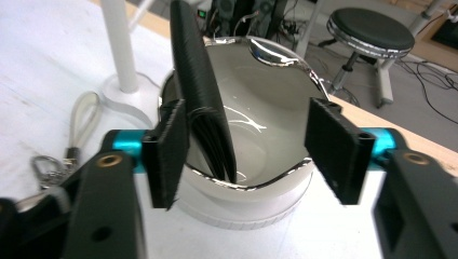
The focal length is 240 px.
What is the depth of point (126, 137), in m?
0.084
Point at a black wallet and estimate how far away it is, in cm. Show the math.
Pixel: (197, 87)
Endpoints: (181, 97), (218, 87)
Apparent size = √((218 − 181)² + (97 − 87)²) = 38 px
Real size ≈ 2.3 cm
Depth = focal length × real size / apparent size = 240 × 2.3 / 38 = 14.5 cm
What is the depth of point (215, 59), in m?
0.202
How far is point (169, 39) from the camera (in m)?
0.378
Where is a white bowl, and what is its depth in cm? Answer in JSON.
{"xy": [270, 114], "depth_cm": 22.3}
